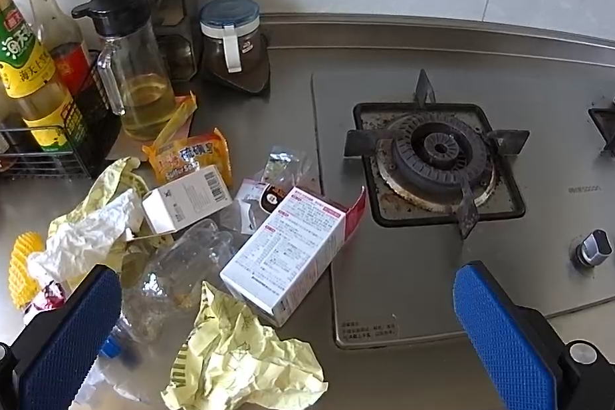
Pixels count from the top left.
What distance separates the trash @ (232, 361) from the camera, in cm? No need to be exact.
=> About 30 cm from the camera.
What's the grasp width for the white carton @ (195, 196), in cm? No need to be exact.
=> 4 cm wide.
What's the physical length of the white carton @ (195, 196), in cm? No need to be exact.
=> 9 cm or so.
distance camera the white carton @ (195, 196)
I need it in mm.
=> About 394 mm from the camera.
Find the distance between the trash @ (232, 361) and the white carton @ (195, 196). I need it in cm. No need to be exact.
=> It's about 17 cm.
